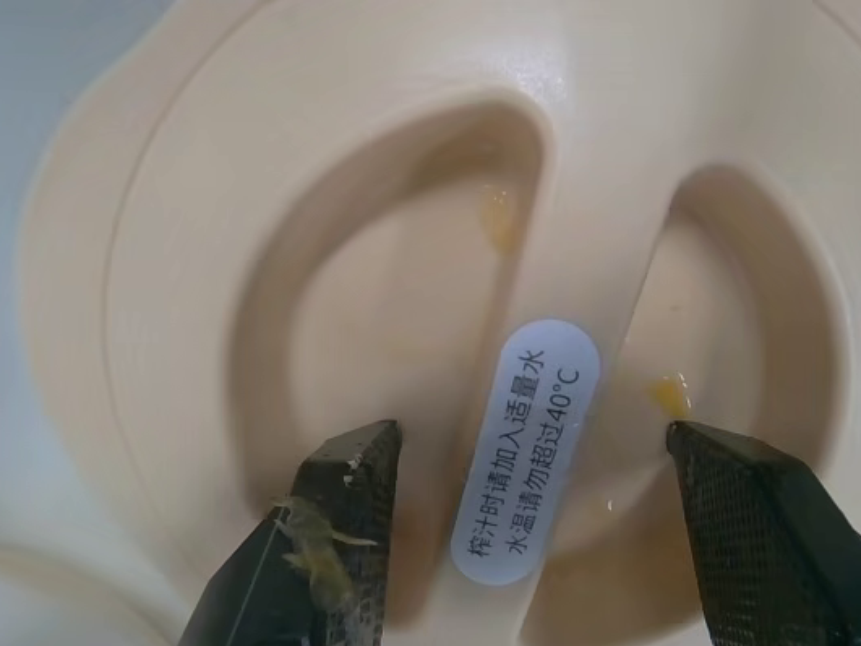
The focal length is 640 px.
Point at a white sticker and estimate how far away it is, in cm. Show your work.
Location: (548, 366)
Edge pixels: (478, 440), (569, 465)
Apparent size = √((569 − 478)² + (465 − 440)²) = 94 px
Real size ≈ 1.3 cm
Distance from the camera = focal length × real size / apparent size = 640 × 1.3 / 94 = 8.9 cm
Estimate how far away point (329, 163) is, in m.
0.082
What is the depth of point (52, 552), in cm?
10.3
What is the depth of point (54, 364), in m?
0.088
